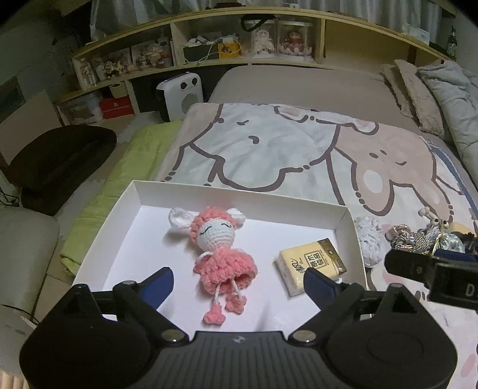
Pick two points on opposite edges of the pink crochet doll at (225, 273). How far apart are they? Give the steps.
Actual size ≈ 12.4 cm
Opposite edges: (204, 210), (240, 314)
Apparent size = sqrt((240 - 204)^2 + (314 - 210)^2) = 110 px
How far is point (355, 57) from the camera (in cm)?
90.2
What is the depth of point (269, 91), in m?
0.66
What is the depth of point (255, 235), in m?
0.30
